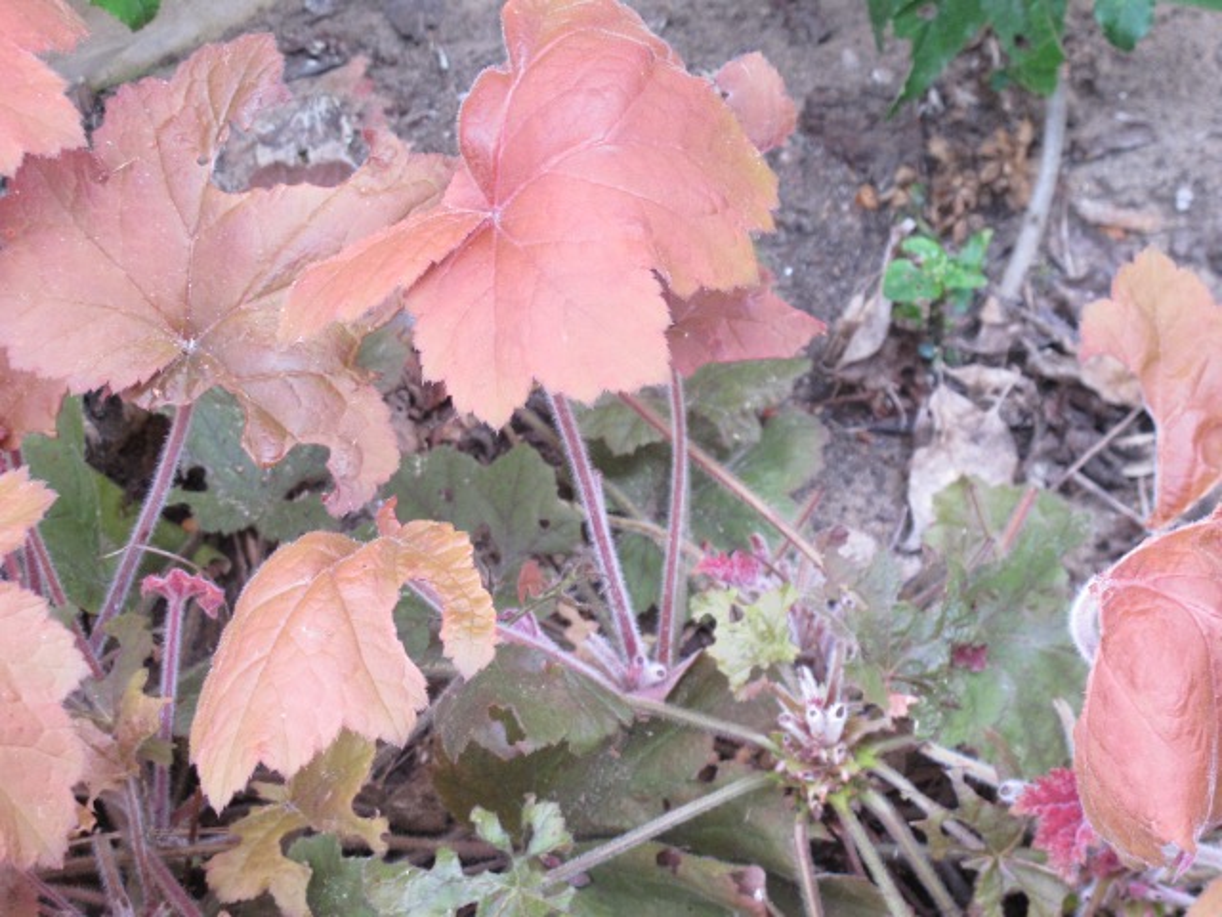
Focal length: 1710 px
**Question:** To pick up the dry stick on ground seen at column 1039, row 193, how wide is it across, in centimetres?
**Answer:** 0.6cm

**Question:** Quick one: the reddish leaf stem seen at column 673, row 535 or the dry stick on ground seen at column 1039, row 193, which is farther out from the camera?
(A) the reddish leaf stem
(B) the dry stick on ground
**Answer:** B

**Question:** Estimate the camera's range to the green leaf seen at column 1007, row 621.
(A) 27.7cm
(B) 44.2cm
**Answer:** B

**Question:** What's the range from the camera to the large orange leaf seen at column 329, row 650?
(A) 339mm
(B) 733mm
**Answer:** A

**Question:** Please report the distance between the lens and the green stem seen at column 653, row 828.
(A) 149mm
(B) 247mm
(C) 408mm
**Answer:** C

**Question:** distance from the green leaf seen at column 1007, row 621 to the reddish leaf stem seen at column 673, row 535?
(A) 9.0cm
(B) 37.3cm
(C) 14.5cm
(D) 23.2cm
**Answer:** A

